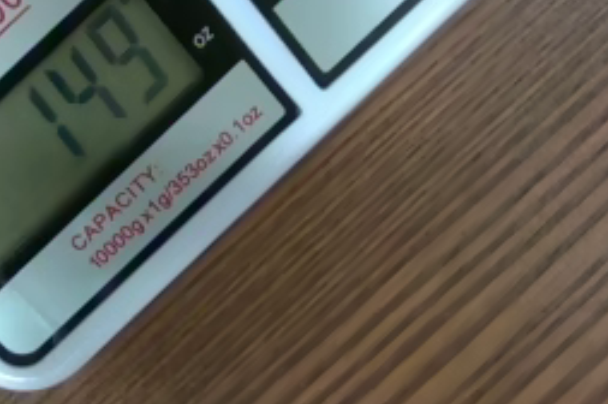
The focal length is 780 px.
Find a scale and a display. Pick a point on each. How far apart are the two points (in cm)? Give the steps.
Scale: pixel (18, 51), depth ≈ 12.5 cm
Display: pixel (49, 140), depth ≈ 13.0 cm
Difference across the image ≈ 1.4 cm
Depth difference = 13.0 - 12.5 = 0.5 cm
Total distance = √(difference across the image² + depth difference²) = √(1.4² + 0.5²) = 1.5 cm
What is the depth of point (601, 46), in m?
0.161
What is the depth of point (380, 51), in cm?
13.9
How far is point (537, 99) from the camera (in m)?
0.161
